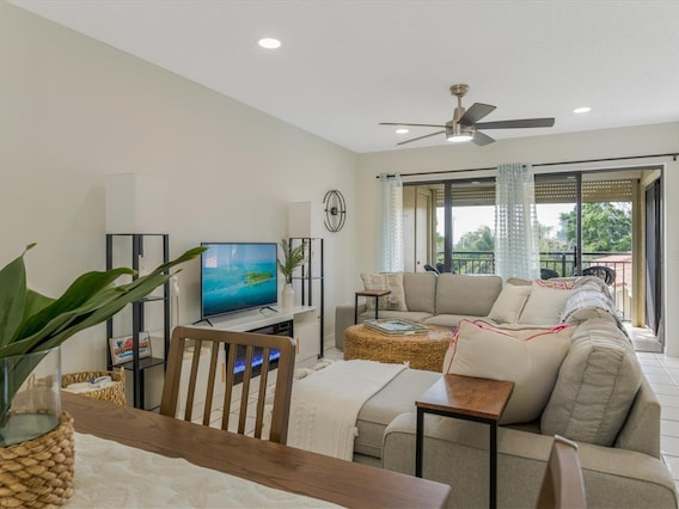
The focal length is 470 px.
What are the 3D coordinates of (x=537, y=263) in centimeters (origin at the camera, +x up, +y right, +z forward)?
(-11, 244, 585)

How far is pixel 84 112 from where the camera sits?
10.0ft

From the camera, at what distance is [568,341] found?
1.89 m

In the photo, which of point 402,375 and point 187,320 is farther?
point 187,320

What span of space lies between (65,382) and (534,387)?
8.63 ft

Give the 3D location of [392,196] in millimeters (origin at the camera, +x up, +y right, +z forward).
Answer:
(819, 750, 6664)

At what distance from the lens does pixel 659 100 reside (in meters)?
4.46

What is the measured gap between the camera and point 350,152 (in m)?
6.75

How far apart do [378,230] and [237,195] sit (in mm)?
2798

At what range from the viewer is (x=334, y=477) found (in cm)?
95

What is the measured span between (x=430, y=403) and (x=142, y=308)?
247 centimetres

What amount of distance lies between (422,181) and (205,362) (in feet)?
14.0

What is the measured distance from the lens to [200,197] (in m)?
4.01

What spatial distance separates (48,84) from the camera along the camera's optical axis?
9.35 feet

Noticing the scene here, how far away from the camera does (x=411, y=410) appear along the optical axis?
87.5 inches

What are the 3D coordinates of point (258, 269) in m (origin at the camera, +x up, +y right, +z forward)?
(-0.14, -0.78, 4.52)

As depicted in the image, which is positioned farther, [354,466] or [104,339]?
[104,339]

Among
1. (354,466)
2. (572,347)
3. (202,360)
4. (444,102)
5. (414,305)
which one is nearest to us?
(354,466)

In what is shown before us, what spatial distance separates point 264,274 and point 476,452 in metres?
3.16

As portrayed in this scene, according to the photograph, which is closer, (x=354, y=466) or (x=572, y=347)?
(x=354, y=466)

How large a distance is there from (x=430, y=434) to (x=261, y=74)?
3.03 meters

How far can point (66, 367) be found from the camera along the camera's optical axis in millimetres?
2936

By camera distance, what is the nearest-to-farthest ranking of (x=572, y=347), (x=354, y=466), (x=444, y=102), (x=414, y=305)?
(x=354, y=466) → (x=572, y=347) → (x=444, y=102) → (x=414, y=305)
